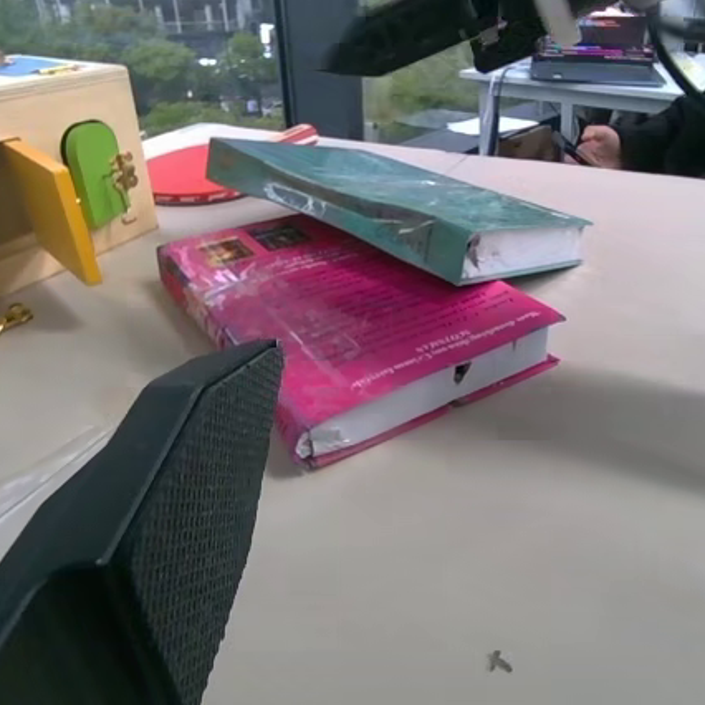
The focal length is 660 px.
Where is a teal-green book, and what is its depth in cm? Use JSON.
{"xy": [396, 211], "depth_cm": 38.6}
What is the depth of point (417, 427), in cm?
31.1
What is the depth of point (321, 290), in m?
0.379
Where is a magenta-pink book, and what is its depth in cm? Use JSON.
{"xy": [364, 323], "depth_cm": 34.5}
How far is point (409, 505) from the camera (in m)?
0.267
